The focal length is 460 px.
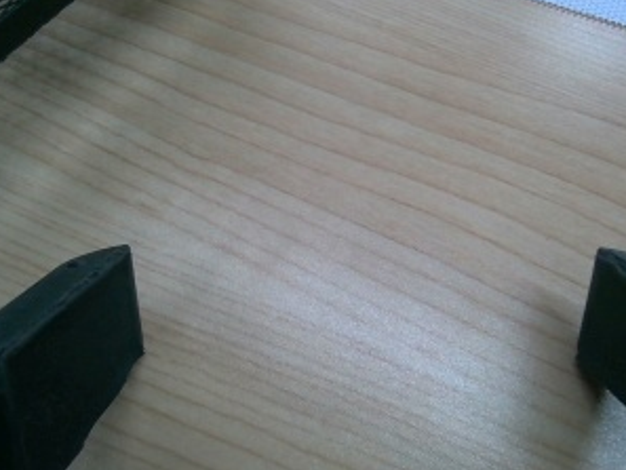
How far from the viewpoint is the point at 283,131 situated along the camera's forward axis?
0.12 m

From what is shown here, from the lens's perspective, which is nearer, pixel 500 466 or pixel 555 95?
pixel 500 466

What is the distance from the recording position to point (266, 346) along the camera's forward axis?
9.5 centimetres

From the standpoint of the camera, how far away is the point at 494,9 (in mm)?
141

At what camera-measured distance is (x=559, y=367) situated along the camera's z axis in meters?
0.09

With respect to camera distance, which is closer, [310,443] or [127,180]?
[310,443]

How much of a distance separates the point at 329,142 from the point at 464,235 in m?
0.04

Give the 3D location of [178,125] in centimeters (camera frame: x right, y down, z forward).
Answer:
(-3.6, -2.9, 12.1)

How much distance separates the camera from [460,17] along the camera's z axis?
0.14 metres

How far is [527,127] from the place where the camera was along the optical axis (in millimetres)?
120

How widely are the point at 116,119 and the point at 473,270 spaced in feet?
0.32

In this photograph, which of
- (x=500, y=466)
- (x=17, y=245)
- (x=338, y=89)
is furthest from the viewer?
(x=338, y=89)

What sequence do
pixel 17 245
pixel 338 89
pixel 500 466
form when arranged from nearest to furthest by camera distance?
pixel 500 466
pixel 17 245
pixel 338 89

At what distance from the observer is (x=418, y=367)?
93 mm

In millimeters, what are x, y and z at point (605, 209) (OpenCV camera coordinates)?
(71, -6, 109)

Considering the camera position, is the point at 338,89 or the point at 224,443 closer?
the point at 224,443

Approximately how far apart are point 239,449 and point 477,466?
0.148 ft

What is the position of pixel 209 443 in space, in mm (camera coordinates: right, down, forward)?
(-20, 40, 87)

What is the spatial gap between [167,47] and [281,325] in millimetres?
90

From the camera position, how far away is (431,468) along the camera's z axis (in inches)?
3.34

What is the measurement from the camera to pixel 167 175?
4.49 inches

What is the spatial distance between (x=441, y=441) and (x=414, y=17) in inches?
4.66

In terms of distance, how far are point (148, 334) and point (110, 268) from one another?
0.03m
